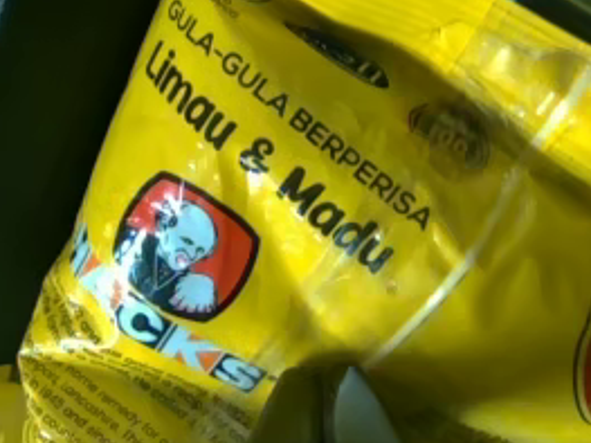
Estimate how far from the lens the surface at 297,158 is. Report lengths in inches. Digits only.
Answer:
3.3
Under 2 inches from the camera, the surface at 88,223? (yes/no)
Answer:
No.
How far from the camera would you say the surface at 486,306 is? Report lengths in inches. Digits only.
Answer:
3.2
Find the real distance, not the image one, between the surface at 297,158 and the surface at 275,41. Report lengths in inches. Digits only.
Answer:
0.6
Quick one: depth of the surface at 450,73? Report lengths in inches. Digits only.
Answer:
3.2
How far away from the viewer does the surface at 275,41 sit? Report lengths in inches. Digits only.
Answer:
3.4
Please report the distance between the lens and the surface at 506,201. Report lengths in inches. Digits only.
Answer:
3.2
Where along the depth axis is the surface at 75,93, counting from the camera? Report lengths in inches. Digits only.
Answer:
3.9
